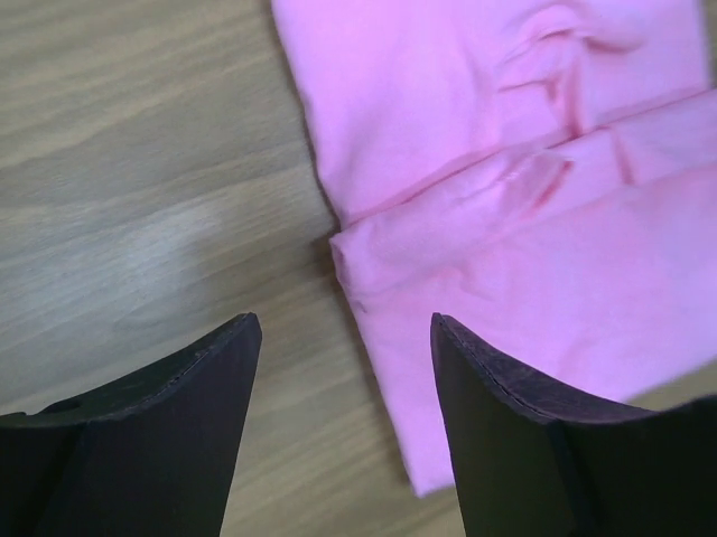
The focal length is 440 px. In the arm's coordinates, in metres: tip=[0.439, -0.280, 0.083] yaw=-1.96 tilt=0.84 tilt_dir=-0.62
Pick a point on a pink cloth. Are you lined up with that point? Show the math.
Pink cloth: at (568, 252)
Going straight down, the gripper lands at: (315, 296)
Gap right in the picture ≈ 0.141 m
Gap up in the picture ≈ 0.020 m
Picture right, in the arm's axes = (cos(yaw), sin(yaw)) = (cos(-1.96), sin(-1.96)) = (-0.379, -0.925)
Picture up, in the arm's axes = (-sin(yaw), cos(yaw)) = (0.925, -0.379)
Move = gap right × picture right + gap up × picture up = 0.141 × (-0.379, -0.925) + 0.020 × (0.925, -0.379) = (-0.035, -0.138) m
Goal = tip + move = (0.439, -0.280) + (-0.035, -0.138) = (0.404, -0.418) m
Distance to move = √((-0.035)² + (-0.138)²) = 0.142 m
Lined up (within 0.02 m)? 0.142 ≥ 0.02, so no
